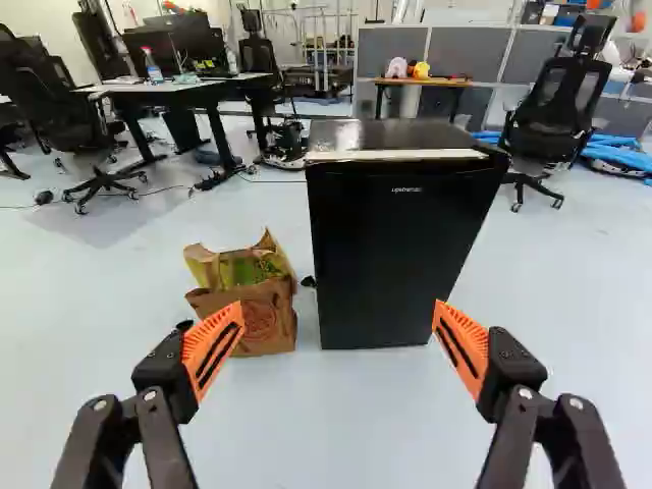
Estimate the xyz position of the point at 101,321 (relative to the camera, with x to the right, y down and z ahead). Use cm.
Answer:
(-113.4, 32.6, 115.0)

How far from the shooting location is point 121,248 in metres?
1.580

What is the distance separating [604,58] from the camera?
139.0 cm

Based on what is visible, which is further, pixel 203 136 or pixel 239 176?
pixel 203 136

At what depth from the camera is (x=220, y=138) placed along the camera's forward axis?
2.097 m

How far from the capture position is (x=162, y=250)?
1.558 meters

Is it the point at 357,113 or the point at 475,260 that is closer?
the point at 475,260

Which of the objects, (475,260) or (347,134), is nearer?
(347,134)

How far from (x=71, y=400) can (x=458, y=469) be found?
1393mm

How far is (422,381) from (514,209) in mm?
1671

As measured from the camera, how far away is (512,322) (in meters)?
1.134

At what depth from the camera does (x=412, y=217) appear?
24.23 inches

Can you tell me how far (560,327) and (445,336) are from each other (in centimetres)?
138.6

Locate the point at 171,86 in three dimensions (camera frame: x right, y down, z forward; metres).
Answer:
(-1.129, -1.151, 1.638)

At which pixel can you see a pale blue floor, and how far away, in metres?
(580, 294), 1.256 metres

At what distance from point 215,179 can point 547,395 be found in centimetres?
263.2

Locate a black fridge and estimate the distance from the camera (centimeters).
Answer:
(393, 256), 70.1 centimeters

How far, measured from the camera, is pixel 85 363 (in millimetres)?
989

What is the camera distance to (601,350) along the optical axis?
1.021 meters

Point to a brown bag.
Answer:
(262, 314)

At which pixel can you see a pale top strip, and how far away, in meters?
[397,156], 0.563 meters
